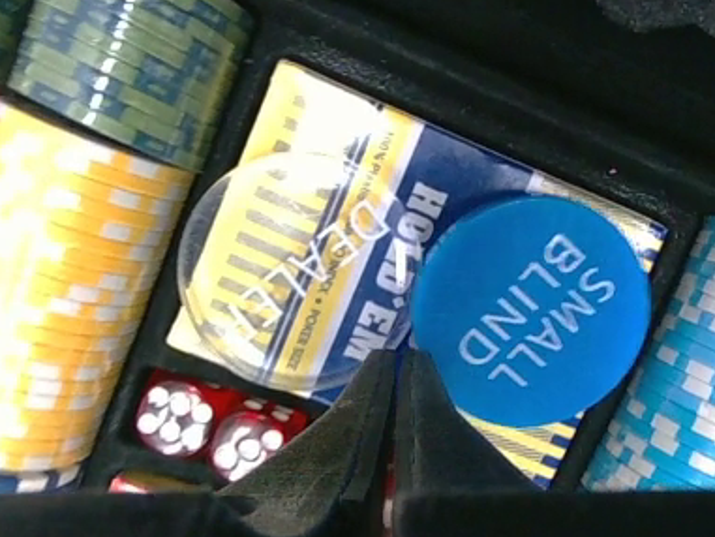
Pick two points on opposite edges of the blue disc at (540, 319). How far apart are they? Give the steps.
True size ~ 4.6 cm
Opposite edges: (470, 214), (595, 402)
Size in pixels = sqrt((595 - 470)**2 + (402 - 214)**2) = 226 px
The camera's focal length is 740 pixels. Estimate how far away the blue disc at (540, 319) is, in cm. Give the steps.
Distance = focal length * true size / size in pixels = 740 * 4.6 / 226 = 15.1 cm
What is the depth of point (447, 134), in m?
0.154
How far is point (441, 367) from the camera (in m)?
0.143
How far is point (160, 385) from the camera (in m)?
0.161
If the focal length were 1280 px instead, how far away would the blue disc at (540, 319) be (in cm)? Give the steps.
Distance = focal length * true size / size in pixels = 1280 * 4.6 / 226 = 26.1 cm
